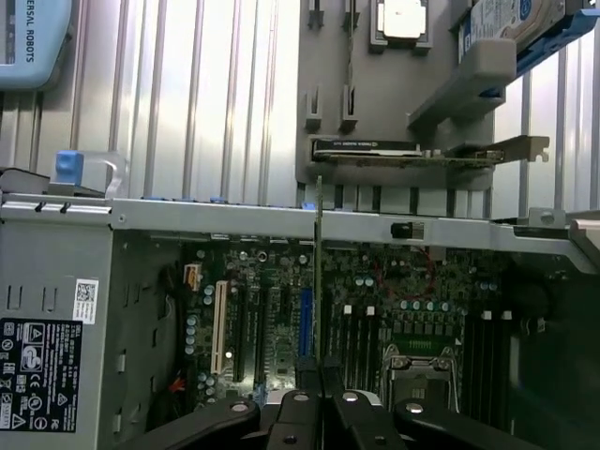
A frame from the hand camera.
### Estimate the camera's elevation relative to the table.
0.383m

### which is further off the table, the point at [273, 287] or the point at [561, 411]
The point at [561, 411]

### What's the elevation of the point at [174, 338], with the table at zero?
0.024m

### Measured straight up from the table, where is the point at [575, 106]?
0.000m

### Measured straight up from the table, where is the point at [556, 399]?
0.080m

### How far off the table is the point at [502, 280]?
0.018m

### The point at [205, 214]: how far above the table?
0.168m

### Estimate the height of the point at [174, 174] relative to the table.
0.000m

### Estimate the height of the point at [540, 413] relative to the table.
0.061m

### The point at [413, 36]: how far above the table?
0.023m

